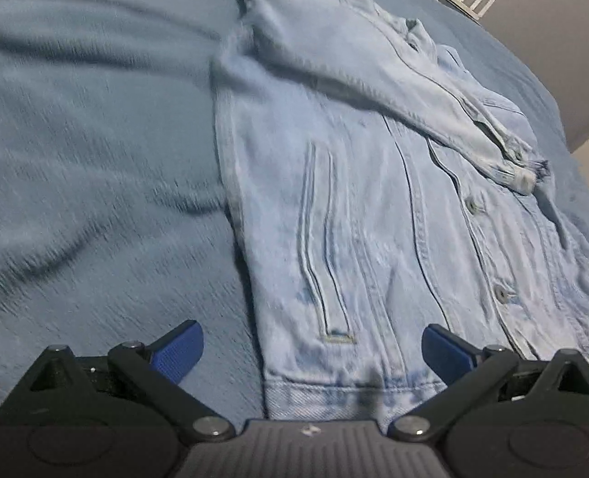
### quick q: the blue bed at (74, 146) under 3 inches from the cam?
No

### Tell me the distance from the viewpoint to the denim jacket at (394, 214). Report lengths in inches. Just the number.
10

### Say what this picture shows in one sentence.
A light blue denim jacket lies partly folded on a blue-grey fabric surface, with the black fingers of a gripper at the bottom of the view.

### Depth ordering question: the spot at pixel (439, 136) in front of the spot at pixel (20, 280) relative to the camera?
No

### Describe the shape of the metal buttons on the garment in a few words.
Small and round

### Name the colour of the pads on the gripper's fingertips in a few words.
Dark blue

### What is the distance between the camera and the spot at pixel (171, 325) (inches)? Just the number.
6

